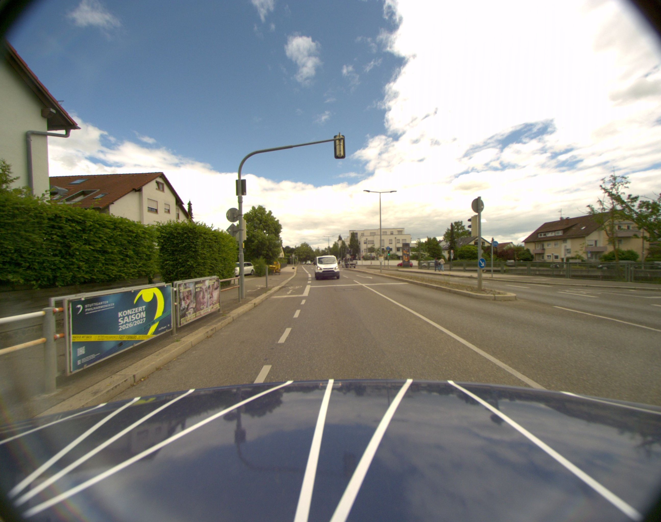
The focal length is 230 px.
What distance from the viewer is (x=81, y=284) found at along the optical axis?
5.13m

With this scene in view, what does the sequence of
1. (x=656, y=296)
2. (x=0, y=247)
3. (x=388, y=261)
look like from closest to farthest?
1. (x=0, y=247)
2. (x=656, y=296)
3. (x=388, y=261)

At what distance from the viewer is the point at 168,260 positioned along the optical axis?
906 centimetres

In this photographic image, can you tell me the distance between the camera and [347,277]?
22.4 meters

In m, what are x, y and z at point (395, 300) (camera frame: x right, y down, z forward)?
(2.52, 1.47, 9.24)

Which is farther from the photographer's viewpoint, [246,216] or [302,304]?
[246,216]

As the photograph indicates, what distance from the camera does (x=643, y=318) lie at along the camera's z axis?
6040 millimetres

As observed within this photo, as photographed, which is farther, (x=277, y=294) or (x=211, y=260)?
(x=277, y=294)

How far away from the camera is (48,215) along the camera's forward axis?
4.62 m

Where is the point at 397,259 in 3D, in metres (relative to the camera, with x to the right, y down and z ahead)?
(20.23, -1.39, 70.87)

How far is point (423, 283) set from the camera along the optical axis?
44.4 ft

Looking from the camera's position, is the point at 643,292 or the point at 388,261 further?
the point at 388,261

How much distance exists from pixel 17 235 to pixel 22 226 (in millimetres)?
205

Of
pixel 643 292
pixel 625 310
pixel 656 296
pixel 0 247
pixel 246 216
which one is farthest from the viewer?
pixel 246 216

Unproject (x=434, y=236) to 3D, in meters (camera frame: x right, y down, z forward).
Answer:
(32.37, -8.52, 72.80)

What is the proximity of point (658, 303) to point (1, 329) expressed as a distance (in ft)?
59.8

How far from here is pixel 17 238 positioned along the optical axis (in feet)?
13.2

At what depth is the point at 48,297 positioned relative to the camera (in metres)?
4.84

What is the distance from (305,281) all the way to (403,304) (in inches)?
456

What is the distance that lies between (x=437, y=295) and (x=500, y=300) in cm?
248

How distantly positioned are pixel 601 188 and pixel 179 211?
39144 mm

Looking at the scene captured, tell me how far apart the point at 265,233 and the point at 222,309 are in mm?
20106

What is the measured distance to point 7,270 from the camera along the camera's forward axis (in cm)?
397
